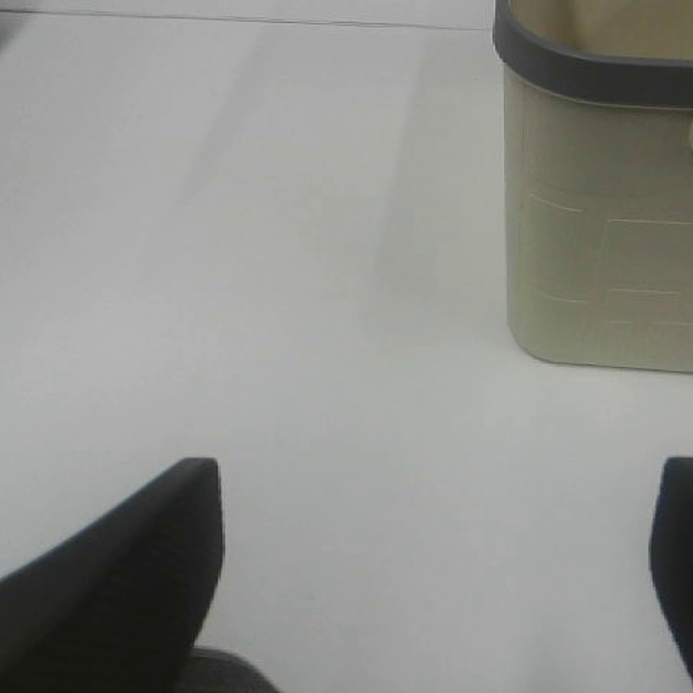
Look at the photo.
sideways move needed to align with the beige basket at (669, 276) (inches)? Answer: 4.6 inches to the right or so.
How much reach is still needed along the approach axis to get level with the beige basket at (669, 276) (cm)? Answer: About 23.0 centimetres.
